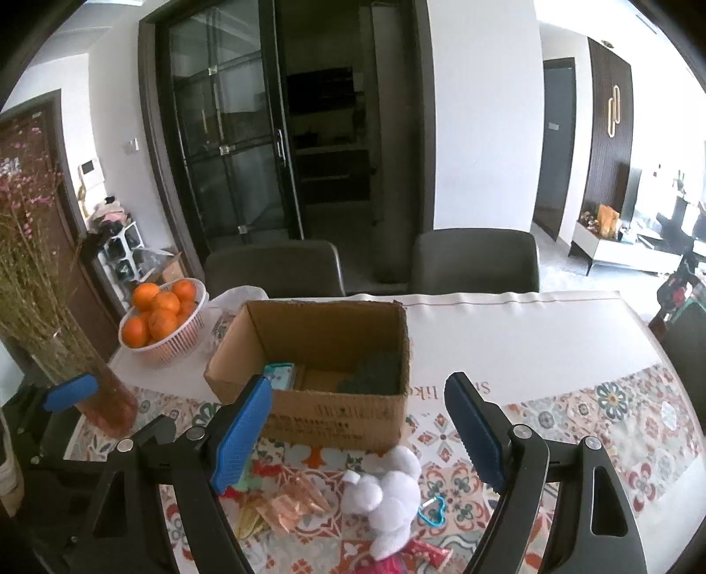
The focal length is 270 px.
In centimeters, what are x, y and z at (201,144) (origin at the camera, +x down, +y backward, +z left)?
(-92.6, -118.5, 90.3)

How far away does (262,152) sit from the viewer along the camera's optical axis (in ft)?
4.060

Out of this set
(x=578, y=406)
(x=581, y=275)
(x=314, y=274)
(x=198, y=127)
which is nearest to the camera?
(x=578, y=406)

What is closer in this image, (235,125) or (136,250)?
(235,125)

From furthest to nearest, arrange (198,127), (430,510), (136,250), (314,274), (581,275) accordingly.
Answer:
(581,275) → (136,250) → (198,127) → (314,274) → (430,510)

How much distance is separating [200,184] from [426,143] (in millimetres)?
1313

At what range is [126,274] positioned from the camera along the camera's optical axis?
1352 millimetres

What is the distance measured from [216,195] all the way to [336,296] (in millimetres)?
1282

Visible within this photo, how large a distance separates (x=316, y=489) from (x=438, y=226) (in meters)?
1.342

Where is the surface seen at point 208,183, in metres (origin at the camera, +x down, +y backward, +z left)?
(-0.726, -1.346, 0.893)

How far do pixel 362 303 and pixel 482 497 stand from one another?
1.053 feet

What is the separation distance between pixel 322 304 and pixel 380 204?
1337mm

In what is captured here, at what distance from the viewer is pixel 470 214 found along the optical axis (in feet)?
4.282

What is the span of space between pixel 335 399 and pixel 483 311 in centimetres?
42.9

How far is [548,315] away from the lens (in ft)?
1.720

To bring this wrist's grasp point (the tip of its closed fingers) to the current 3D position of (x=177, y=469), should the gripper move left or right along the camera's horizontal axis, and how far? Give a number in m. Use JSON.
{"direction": "left", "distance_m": 0.051}

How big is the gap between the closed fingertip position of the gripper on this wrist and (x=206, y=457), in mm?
81

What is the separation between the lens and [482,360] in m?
0.456

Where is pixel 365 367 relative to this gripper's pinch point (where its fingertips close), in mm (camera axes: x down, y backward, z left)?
(59, -278, -11)

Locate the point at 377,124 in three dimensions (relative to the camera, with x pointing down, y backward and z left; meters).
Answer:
(-0.982, -1.252, -0.110)

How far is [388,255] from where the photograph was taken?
70.08 inches

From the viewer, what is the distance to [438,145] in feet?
3.574

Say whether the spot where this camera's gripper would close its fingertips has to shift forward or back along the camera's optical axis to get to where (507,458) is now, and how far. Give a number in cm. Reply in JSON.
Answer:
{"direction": "back", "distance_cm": 6.7}

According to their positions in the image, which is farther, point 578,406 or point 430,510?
point 578,406

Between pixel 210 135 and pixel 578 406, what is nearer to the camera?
pixel 578 406

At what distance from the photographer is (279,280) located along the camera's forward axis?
0.637 metres

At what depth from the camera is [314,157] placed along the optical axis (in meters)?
2.836
